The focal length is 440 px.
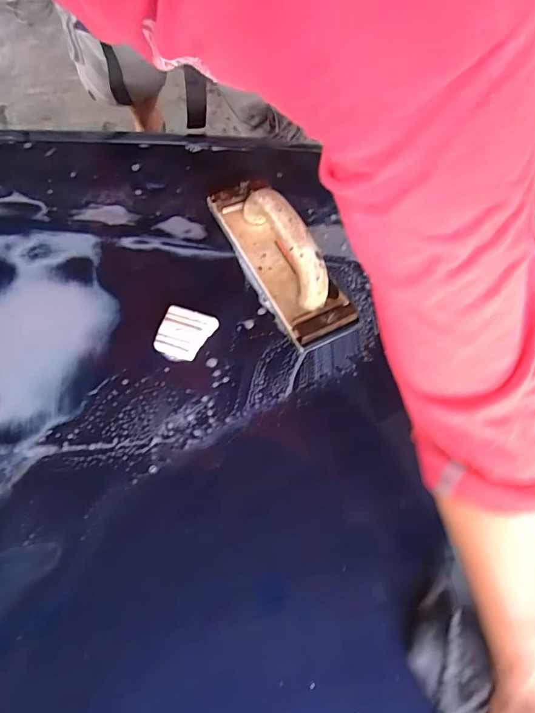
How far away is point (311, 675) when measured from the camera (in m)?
0.387

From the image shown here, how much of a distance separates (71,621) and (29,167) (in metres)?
0.509

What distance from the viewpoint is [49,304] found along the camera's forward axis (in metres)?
0.469

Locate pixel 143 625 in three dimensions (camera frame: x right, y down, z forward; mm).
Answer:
(-106, 231, 377)

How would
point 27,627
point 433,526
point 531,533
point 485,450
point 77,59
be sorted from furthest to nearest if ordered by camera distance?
point 77,59
point 433,526
point 27,627
point 531,533
point 485,450

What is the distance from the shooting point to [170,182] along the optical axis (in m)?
0.562

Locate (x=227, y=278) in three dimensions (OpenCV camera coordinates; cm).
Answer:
(-5.1, -9.9, 55.8)

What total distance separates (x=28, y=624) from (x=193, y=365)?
0.266 metres

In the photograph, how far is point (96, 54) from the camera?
0.745 meters

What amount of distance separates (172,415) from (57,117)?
2.379 m

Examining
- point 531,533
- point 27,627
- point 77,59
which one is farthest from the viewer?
point 77,59

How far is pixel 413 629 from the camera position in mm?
405

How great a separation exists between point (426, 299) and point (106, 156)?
19.39 inches

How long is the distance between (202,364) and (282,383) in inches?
3.43

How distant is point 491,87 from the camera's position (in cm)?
16.7

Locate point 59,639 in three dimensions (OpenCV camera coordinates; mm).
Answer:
(-176, 239, 371)

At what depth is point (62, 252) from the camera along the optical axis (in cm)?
49.4

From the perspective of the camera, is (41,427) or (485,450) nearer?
(485,450)

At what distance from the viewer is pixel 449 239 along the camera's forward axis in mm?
220

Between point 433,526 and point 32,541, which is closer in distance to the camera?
point 32,541

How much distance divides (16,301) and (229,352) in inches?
9.18

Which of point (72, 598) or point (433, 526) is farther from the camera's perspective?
point (433, 526)

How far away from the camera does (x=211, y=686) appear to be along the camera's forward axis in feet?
1.214
